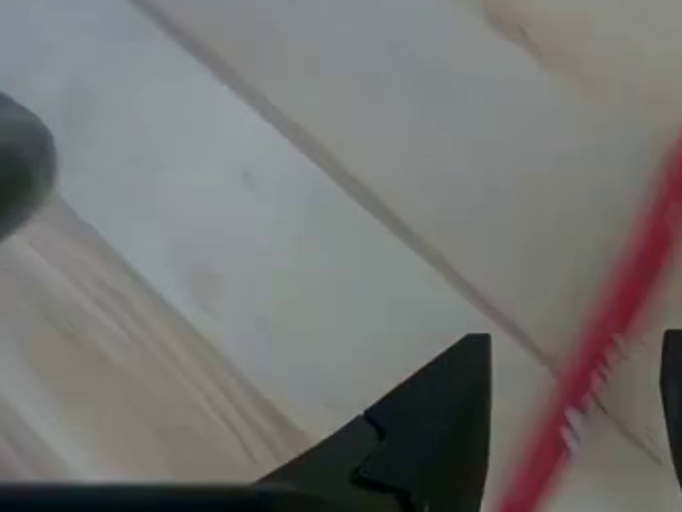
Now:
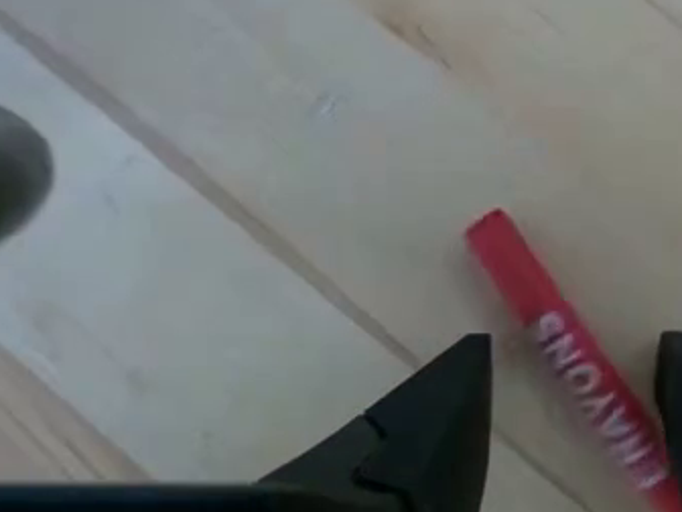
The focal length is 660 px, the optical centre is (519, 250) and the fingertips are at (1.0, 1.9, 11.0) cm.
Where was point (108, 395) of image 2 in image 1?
[257, 354]
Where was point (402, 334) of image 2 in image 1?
[501, 302]
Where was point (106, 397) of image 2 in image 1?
[256, 355]
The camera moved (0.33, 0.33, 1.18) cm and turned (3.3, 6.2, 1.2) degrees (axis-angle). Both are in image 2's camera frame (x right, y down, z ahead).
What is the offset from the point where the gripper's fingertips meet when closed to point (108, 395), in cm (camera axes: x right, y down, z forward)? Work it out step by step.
Same point in image 1: (257, 354)
Lens distortion: small
Without the rotation = (257, 354) rotated by (-3.3, -6.2, -1.2) degrees = (169, 406)
Parallax in x = 169 - 108 = 61 px
Pixels from centre = 169 - 519 = -350 px
Depth = (focal length · move right - pixels from centre · move ahead) / parallax = (660 · 0.33 - (-350) · 1.18) / 61 = (217.8 - (-413)) / 61 = 630.8 / 61 = 10.3 cm
Right of the camera = (x - centre x) · depth / focal length = (108 - 519) · 10.3 / 660 = -6.4 cm
Down from the camera = (y - centre y) · depth / focal length = (395 - 250) · 10.3 / 660 = 2.3 cm
From the fingertips = (right, down, depth) - fingertips = (-6.4, 2.3, 10.3) - (1.0, 1.9, 11.0) = (-7.4, 0.4, -0.7) cm
If I closed now, would that point be between the fingertips? no
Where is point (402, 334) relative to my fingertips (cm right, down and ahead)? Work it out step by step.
Same point in image 1: (501, 302)
Lens distortion: small
Without the rotation = (501, 302) rotated by (-3.3, -6.2, -1.2) degrees = (430, 342)
Parallax in x = 430 - 402 = 28 px
Pixels from centre = 430 - 519 = -89 px
Depth = (focal length · move right - pixels from centre · move ahead) / parallax = (660 · 0.33 - (-89) · 1.18) / 28 = (217.8 - (-105.02)) / 28 = 322.82 / 28 = 11.5 cm
Right of the camera = (x - centre x) · depth / focal length = (402 - 519) · 11.5 / 660 = -2.0 cm
Down from the camera = (y - centre y) · depth / focal length = (334 - 250) · 11.5 / 660 = 1.5 cm
From the fingertips = (right, down, depth) - fingertips = (-2.0, 1.5, 11.5) - (1.0, 1.9, 11.0) = (-3.0, -0.4, 0.5) cm
If I closed now, would that point be between the fingertips? maybe
